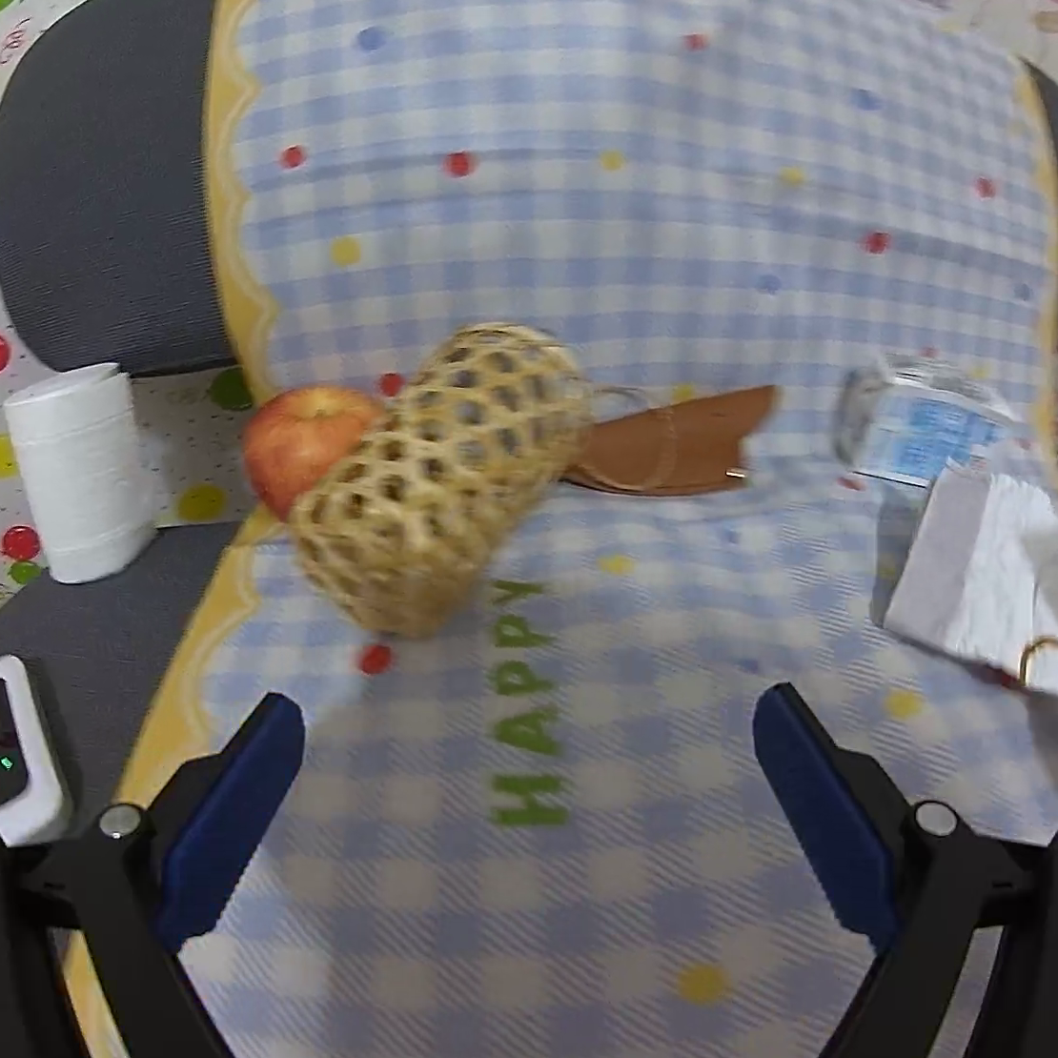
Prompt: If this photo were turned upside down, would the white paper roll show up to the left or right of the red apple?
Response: right

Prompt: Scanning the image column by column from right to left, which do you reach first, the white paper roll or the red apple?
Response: the red apple

